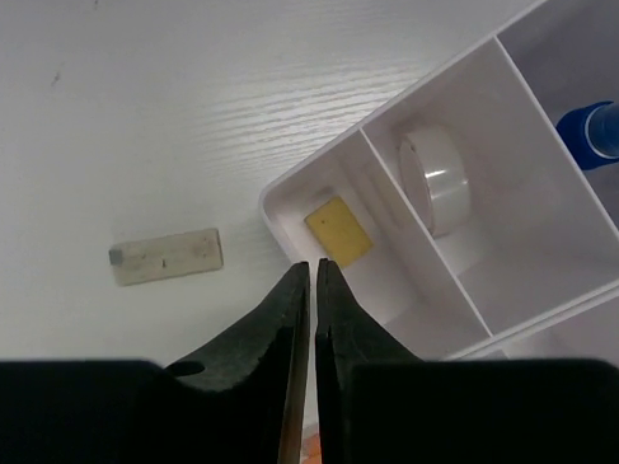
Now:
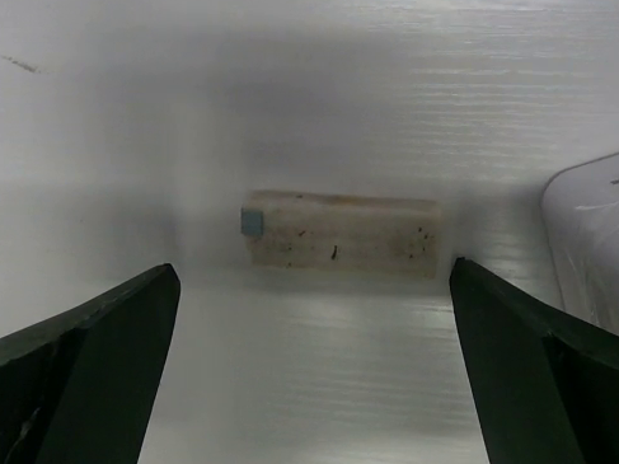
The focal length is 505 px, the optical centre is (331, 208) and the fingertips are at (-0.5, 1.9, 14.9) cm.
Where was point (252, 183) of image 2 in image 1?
[116, 239]
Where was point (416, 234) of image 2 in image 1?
[203, 242]
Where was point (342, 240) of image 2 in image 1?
[166, 255]
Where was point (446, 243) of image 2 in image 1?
[223, 245]
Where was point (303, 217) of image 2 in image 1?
[143, 247]
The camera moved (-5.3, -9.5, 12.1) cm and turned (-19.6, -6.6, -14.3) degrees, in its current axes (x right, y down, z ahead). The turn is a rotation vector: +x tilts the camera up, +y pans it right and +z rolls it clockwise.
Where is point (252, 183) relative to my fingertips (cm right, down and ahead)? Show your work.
In image 1: (116, 239)
Lens distortion: small
With the camera's turn undone = (116, 239) rotated by (19.6, 6.6, 14.3) degrees = (193, 17)
Parallax in y = 17 - 183 = -166 px
Pixels from centre = 17 - 208 = -191 px
Depth = (focal length × move down - pixels from centre × move ahead) / parallax = (505 × (-9.5) - (-191) × 12.1) / (-166) = (-4797.5 - (-2311.1)) / (-166) = -2486.4 / (-166) = 15.0 cm
Right of the camera = (x - centre x) × depth / focal length = (252 - 331) × 15.0 / 505 = -2.3 cm
Down from the camera = (y - centre y) × depth / focal length = (183 - 208) × 15.0 / 505 = -0.7 cm
From the fingertips = (right, down, depth) - fingertips = (-2.3, -0.7, 15.0) - (-0.5, 1.9, 14.9) = (-1.8, -2.6, 0.1) cm
Would the fingertips close on that exact spot? no
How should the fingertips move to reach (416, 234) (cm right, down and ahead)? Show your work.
In image 1: (203, 242)
Lens distortion: small
With the camera's turn undone = (203, 242) rotated by (19.6, 6.6, 14.3) degrees = (276, 42)
Parallax in y = 42 - 234 = -192 px
Pixels from centre = 42 - 208 = -166 px
Depth = (focal length × move down - pixels from centre × move ahead) / parallax = (505 × (-9.5) - (-166) × 12.1) / (-192) = (-4797.5 - (-2008.6)) / (-192) = -2788.9 / (-192) = 14.5 cm
Right of the camera = (x - centre x) × depth / focal length = (416 - 331) × 14.5 / 505 = 2.4 cm
Down from the camera = (y - centre y) × depth / focal length = (234 - 208) × 14.5 / 505 = 0.7 cm
From the fingertips = (right, down, depth) - fingertips = (2.4, 0.7, 14.5) - (-0.5, 1.9, 14.9) = (2.9, -1.2, -0.4) cm
Would the fingertips close on that exact spot? maybe
